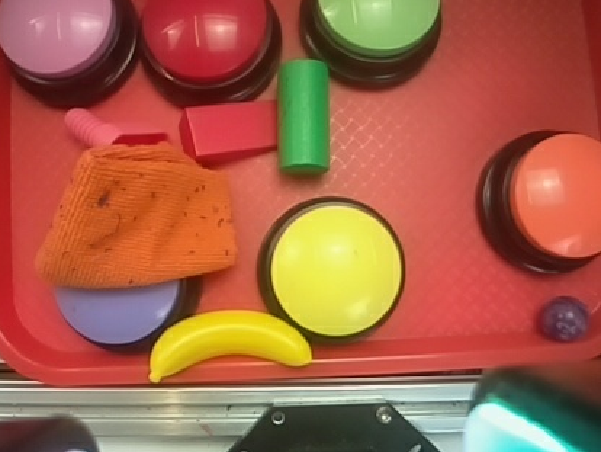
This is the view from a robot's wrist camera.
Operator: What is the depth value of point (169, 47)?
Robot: The depth is 274 mm.
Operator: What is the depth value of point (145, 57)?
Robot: The depth is 292 mm.
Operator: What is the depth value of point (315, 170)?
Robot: The depth is 281 mm.
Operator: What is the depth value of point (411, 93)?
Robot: The depth is 306 mm.
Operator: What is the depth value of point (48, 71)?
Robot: The depth is 277 mm.
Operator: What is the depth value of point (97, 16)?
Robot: The depth is 279 mm.
